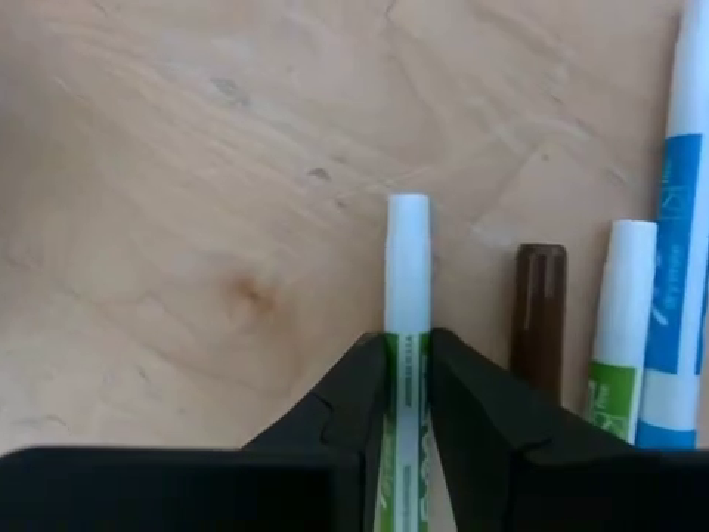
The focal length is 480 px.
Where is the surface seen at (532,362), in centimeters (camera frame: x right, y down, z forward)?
(3.7, 2.0, 10.1)

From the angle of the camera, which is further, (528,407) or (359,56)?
(359,56)

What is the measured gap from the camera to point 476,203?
0.10m

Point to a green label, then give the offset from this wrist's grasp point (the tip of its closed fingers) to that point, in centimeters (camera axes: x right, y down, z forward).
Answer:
(406, 387), offset (0.0, 0.6, -1.1)

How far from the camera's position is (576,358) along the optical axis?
10.7cm

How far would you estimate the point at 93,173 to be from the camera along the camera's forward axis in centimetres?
10.8

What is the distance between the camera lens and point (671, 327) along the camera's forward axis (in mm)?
99

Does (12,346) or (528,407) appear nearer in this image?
(528,407)

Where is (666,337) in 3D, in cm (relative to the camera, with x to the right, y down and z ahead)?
(6.5, 1.5, 9.9)

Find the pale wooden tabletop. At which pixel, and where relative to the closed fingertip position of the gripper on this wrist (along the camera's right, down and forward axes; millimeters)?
[145,222], offset (-58, -29, 0)

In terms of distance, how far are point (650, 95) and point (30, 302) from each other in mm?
146

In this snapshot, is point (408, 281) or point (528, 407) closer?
point (528, 407)

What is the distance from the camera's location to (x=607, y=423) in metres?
0.10

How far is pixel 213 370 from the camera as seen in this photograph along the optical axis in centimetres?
11.1

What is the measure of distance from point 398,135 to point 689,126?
0.194ft

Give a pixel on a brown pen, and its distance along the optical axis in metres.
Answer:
(539, 309), 0.100 metres

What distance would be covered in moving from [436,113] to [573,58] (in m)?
0.03

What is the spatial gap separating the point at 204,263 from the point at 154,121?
0.03 metres

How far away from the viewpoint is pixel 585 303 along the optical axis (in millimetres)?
106

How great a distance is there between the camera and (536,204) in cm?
10.5
